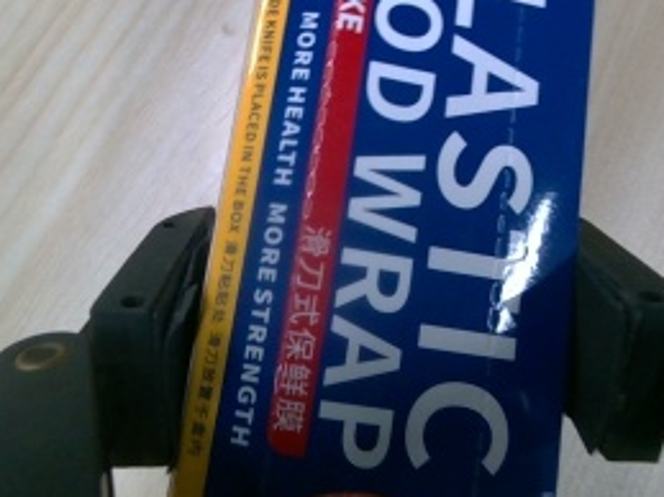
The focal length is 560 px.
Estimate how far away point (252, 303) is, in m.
0.077
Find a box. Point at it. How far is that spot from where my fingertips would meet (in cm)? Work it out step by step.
Where the fingertips would meet: at (360, 247), depth ≈ 11.4 cm
Box: at (378, 375), depth ≈ 7.5 cm
Forward = object depth − fingertip depth = 7.5 − 11.4 = -3.9 cm
Right of the fingertips ≈ -0.1 cm
Down from the fingertips ≈ 1.5 cm
Straight-line distance = √(forward² + right² + down²) = √((-3.9)² + (-0.1)² + 1.5²) = 4.2 cm
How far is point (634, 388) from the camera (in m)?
0.071
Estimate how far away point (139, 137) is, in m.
0.129
